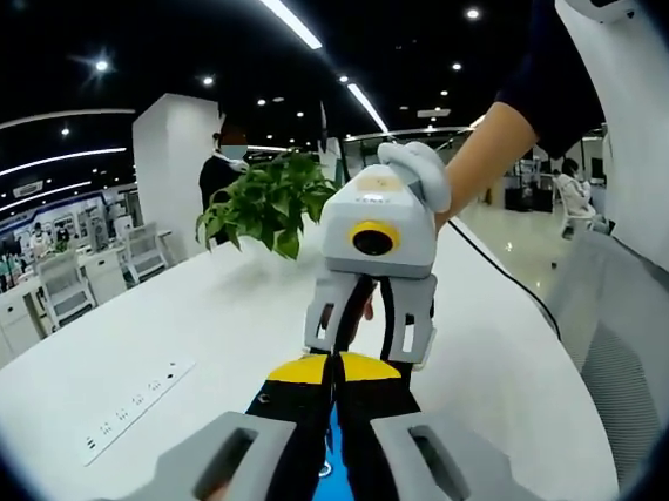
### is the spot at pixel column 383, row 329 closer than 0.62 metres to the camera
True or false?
True

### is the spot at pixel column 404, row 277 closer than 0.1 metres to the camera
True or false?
False

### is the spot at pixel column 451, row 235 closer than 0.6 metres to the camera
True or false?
False

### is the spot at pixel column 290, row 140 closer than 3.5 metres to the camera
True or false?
False

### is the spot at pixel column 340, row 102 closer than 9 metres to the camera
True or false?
True

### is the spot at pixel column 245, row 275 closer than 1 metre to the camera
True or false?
True

